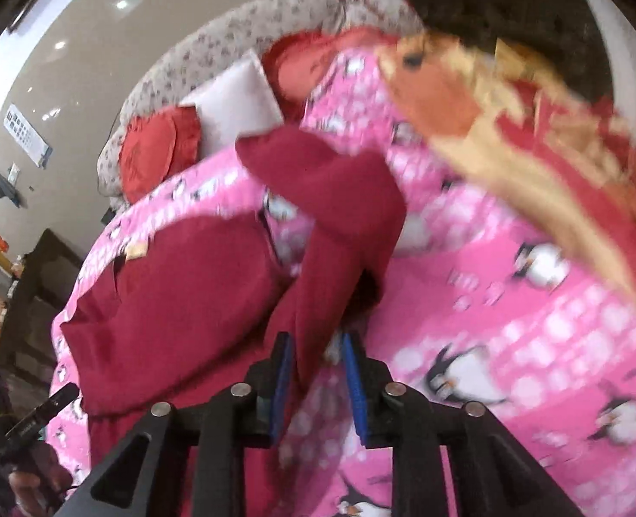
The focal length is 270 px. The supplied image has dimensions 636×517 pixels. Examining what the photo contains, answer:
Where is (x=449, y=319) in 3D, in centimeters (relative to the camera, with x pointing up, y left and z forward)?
(-4.1, -9.1, 16.3)

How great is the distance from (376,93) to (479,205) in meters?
0.20

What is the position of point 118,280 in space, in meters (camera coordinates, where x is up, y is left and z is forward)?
(-0.026, 0.262, 0.276)

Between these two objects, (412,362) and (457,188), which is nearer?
(412,362)

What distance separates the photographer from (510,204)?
0.589ft

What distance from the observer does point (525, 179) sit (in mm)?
166

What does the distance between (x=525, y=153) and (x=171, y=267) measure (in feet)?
1.12

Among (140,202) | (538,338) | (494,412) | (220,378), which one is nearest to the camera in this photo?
(494,412)

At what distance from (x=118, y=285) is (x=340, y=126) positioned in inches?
15.05

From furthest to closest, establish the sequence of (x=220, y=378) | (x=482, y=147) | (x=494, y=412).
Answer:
1. (x=482, y=147)
2. (x=220, y=378)
3. (x=494, y=412)

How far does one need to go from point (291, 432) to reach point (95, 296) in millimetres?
342

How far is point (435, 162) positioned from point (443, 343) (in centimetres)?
21.3

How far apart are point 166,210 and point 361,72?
1.088ft

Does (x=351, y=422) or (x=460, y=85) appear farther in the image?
(x=460, y=85)

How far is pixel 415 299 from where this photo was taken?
0.18 m

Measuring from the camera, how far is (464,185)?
0.22m

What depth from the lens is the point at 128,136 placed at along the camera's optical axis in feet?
2.18

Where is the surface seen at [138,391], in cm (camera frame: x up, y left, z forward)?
(-11.3, 15.7, 17.0)

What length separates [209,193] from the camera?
0.28 metres

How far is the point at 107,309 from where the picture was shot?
0.27 m

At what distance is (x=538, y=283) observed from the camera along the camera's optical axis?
0.477ft

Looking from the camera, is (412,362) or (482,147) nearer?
(412,362)

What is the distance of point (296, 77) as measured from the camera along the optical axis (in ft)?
2.03
